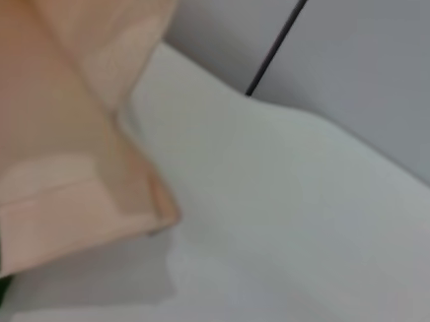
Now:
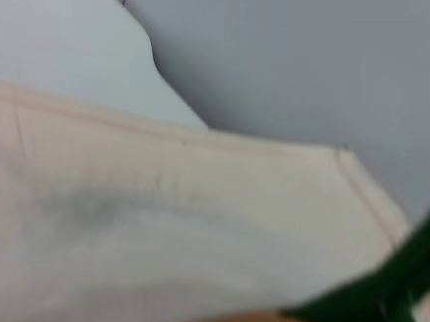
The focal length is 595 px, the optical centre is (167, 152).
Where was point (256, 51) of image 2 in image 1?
out of view
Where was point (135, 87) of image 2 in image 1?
out of view
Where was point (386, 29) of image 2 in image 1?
out of view
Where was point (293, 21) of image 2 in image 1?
out of view
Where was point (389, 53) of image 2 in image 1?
out of view
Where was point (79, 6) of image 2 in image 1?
out of view
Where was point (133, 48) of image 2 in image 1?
out of view
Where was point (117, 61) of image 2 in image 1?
out of view
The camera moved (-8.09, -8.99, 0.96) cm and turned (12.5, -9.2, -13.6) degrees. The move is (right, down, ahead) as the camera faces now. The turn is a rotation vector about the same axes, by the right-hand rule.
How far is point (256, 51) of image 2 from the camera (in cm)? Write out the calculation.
Match in image 1: out of view, so can't triangulate
Estimated depth: about 45.0 cm
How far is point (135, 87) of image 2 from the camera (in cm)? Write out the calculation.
Match in image 1: out of view, so can't triangulate
Estimated depth: about 44.6 cm
